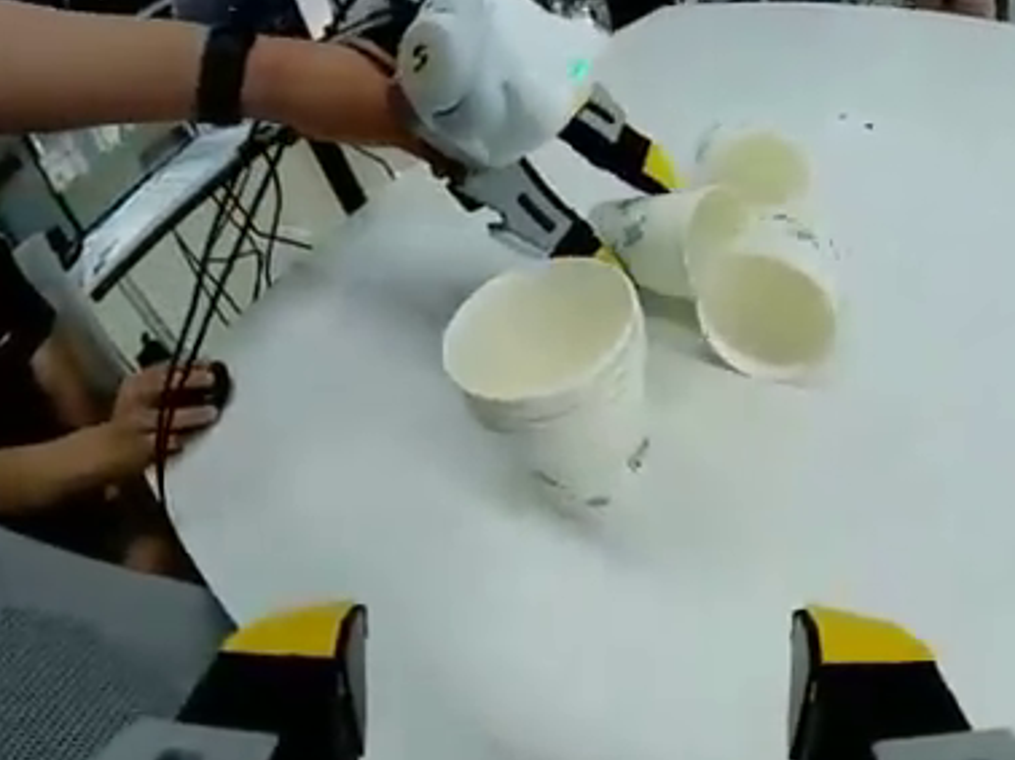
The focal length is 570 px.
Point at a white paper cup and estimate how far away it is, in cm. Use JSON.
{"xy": [581, 377], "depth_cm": 18.2}
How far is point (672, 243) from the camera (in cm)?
29.2
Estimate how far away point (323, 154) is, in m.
0.652
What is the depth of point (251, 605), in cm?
26.0
